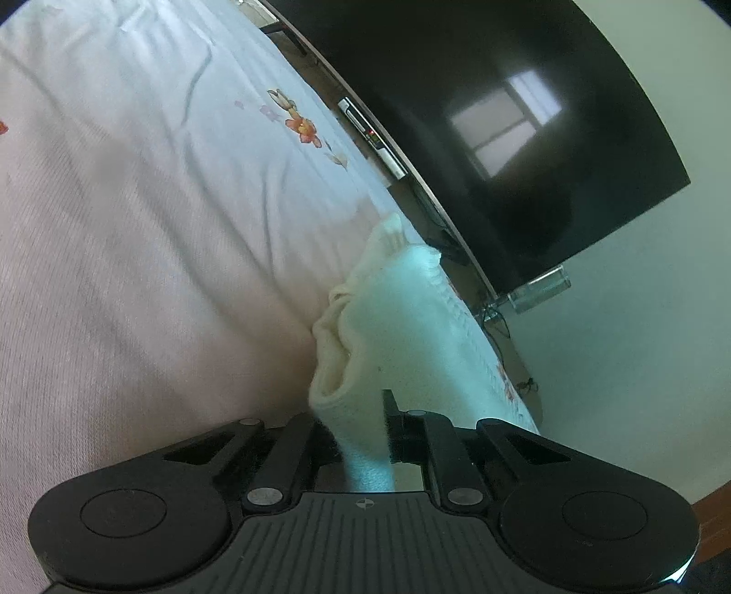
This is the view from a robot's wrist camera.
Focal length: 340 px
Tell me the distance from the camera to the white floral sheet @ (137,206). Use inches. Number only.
3.2
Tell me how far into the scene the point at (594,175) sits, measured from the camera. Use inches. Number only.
24.8
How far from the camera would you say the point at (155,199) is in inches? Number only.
3.4
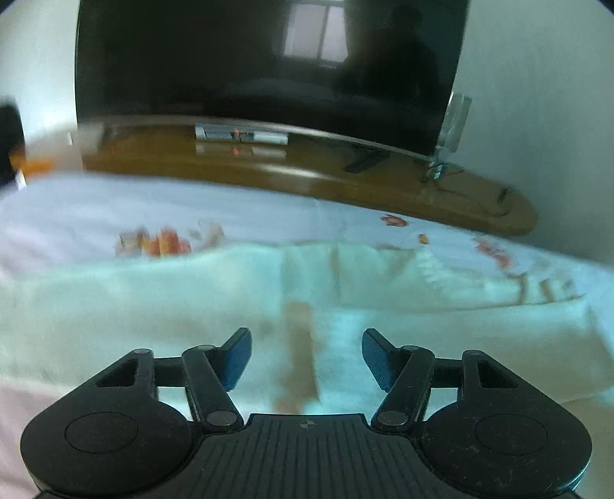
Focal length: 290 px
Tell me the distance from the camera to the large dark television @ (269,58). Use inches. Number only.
24.1
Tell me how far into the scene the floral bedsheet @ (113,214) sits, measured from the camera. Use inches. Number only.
9.8
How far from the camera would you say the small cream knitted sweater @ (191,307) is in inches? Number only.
7.0
